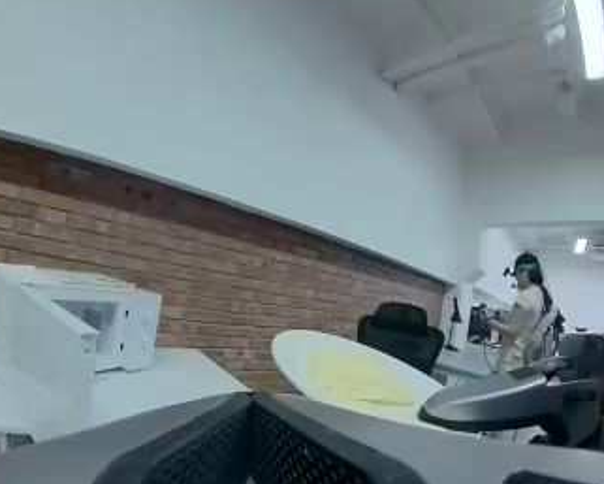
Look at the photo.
- What's the distance to the microwave near 63,322 from the camera position? Give it in meters.
= 0.30
- Which object has the greater depth, the spot at 175,85 or the spot at 335,168?
= spot at 335,168
- closest to cam between the spot at 279,74 and the spot at 209,34?
= spot at 209,34
